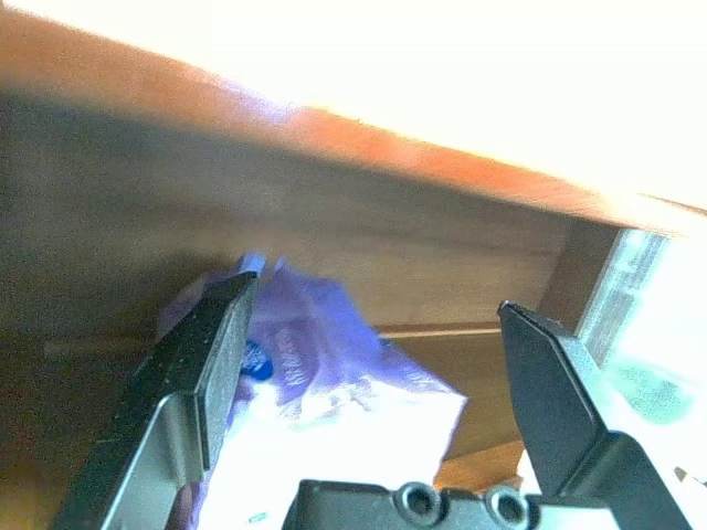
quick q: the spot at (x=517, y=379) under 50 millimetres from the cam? No
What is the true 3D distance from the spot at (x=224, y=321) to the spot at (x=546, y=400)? About 66 millimetres
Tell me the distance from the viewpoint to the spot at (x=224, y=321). About 84 millimetres
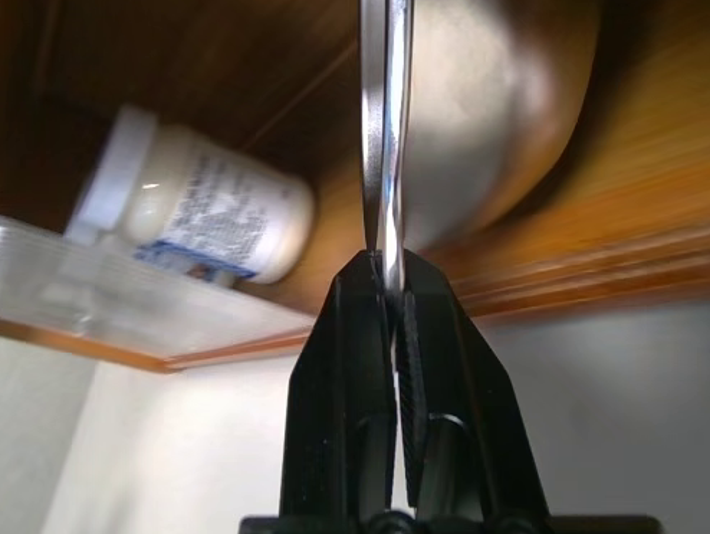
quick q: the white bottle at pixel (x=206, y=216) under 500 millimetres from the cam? Yes
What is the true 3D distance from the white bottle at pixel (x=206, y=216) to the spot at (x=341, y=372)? About 172 millimetres
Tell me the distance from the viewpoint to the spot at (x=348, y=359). About 79 millimetres
